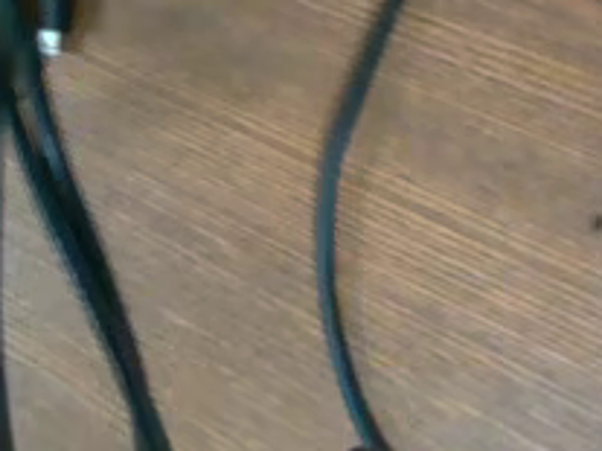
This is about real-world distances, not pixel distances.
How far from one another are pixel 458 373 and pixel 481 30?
10.1cm

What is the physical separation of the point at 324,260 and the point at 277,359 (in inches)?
1.34

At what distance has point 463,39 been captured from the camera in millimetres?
291

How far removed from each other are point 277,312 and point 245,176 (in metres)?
0.044

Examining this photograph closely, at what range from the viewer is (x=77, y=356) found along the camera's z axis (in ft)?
1.030

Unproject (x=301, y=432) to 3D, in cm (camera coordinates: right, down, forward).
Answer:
(-0.2, 6.2, 29.9)

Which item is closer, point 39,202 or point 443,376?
point 443,376

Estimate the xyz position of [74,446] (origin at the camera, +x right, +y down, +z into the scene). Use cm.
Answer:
(-7.6, 7.4, 31.3)

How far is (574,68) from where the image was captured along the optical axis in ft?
0.936

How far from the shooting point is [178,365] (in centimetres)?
30.7

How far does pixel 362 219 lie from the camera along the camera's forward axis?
0.296 m

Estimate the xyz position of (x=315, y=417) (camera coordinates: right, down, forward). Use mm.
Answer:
(3, 58, 298)

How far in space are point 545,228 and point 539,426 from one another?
0.055 metres

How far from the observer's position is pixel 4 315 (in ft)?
1.049

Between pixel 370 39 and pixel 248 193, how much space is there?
6.1 cm

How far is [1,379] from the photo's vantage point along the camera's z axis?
1.047 feet

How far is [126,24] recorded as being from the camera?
1.026 ft

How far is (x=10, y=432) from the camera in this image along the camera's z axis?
1.044 feet

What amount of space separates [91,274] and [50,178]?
3.6cm
